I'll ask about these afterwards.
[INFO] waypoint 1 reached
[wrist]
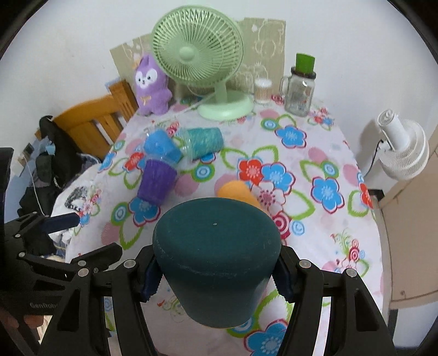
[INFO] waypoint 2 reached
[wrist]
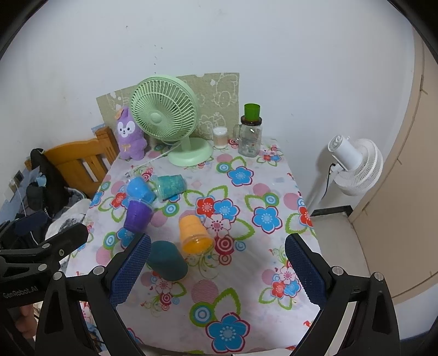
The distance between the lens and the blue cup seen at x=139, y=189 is forty-four centimetres.
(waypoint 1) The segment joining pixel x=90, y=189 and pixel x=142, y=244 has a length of twenty-six centimetres.
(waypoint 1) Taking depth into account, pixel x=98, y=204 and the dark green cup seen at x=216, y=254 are forty-one centimetres apart.
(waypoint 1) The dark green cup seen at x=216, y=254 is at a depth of seven centimetres.
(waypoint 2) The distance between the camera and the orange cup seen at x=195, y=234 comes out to thirty-three centimetres.
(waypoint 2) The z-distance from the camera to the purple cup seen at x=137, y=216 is thirty-nine centimetres.
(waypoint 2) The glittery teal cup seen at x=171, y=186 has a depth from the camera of forty-six centimetres.
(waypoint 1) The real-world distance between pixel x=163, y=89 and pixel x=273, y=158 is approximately forty-one centimetres.
